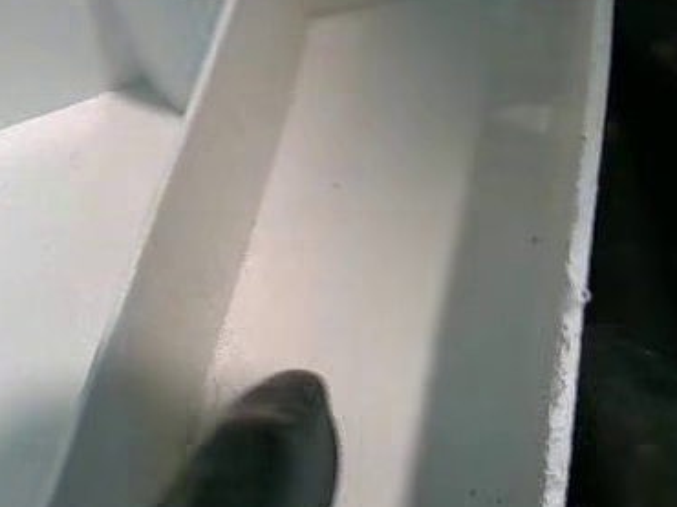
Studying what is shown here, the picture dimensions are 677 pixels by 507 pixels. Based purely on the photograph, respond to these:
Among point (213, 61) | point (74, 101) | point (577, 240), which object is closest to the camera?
point (577, 240)

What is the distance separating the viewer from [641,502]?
70mm

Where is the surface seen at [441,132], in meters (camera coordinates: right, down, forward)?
(0.021, -0.024, 0.153)

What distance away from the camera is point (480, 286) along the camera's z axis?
131 millimetres

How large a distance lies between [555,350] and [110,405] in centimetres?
5.8

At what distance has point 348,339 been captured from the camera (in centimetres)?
13.0

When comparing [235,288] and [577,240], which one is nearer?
[577,240]

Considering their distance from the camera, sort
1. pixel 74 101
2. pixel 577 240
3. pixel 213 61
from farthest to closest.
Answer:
pixel 74 101, pixel 213 61, pixel 577 240

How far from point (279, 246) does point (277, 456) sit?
0.07 metres

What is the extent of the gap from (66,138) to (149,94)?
0.02 m

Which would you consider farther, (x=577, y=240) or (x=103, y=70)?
(x=103, y=70)

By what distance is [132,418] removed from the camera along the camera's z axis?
0.343 ft

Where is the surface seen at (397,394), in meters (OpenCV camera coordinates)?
(0.010, 0.023, 0.122)

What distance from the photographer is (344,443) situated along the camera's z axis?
11.8cm

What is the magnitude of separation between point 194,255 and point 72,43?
0.08 m

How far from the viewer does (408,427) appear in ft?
0.39

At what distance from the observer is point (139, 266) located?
0.354ft

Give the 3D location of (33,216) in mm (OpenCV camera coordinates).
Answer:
(-68, -8, 169)

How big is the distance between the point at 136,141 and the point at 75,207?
0.069ft

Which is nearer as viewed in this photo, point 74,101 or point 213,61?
point 213,61

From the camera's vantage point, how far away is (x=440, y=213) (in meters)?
0.14

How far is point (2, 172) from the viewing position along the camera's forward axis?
178 mm

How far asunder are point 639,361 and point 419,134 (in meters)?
0.08
